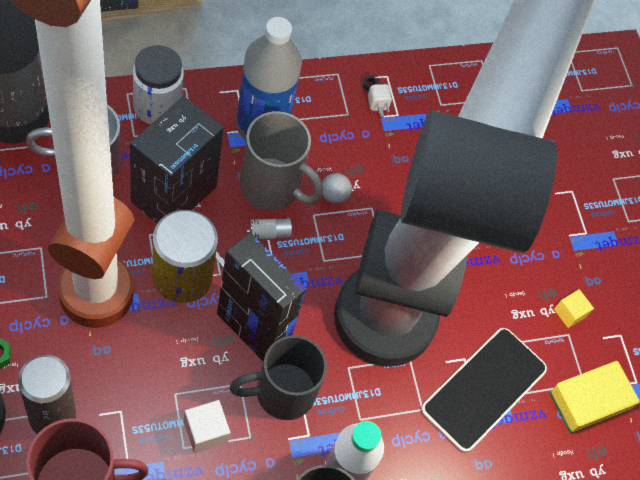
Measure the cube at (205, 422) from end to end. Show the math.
Real span ≈ 5.0 cm
Endpoints: (200, 406), (213, 447)
Span in the image = √((213 - 200)² + (447 - 406)²) = 43 px
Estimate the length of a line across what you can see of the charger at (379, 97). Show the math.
Real span ≈ 4.3 cm
Endpoints: (378, 85), (382, 117)
Span in the image = √((382 - 378)² + (117 - 85)²) = 32 px
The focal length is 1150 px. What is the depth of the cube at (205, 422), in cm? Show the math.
Depth = focal length · real span / span in the image = 1150 · 5.0 / 43 = 133.7 cm
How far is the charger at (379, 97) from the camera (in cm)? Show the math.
Depth = focal length · real span / span in the image = 1150 · 4.3 / 32 = 154.5 cm
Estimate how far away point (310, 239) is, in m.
1.46
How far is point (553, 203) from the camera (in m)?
1.54
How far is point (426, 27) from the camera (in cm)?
263.1
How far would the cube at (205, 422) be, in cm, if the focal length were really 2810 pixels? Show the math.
Depth = focal length · real span / span in the image = 2810 · 5.0 / 43 = 326.7 cm
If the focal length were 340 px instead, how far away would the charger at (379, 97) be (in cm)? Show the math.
Depth = focal length · real span / span in the image = 340 · 4.3 / 32 = 45.7 cm
